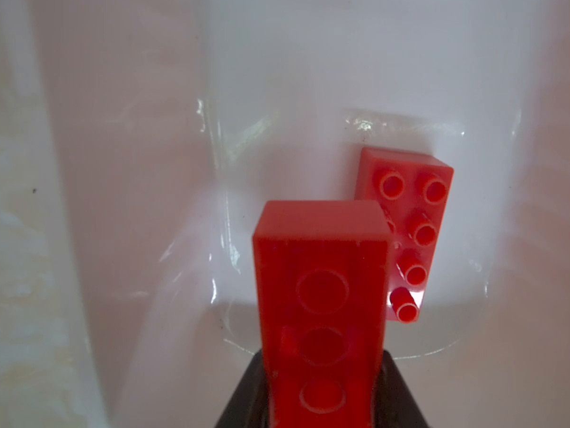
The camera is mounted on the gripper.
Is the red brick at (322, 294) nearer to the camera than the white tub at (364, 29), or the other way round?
The red brick
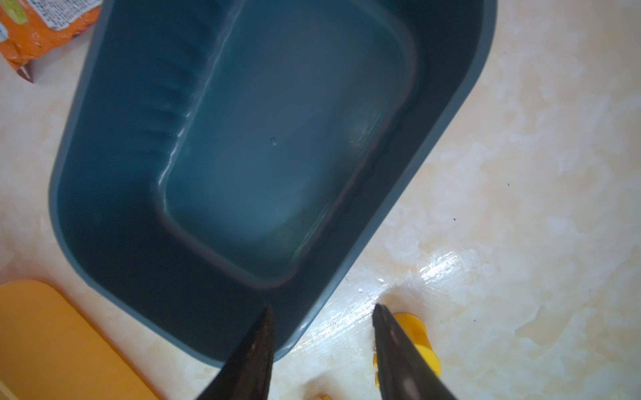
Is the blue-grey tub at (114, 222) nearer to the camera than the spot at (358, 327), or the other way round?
The blue-grey tub at (114, 222)
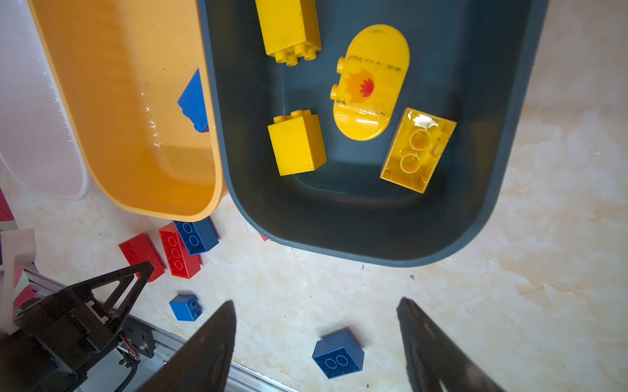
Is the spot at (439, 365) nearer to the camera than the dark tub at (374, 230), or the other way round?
The spot at (439, 365)
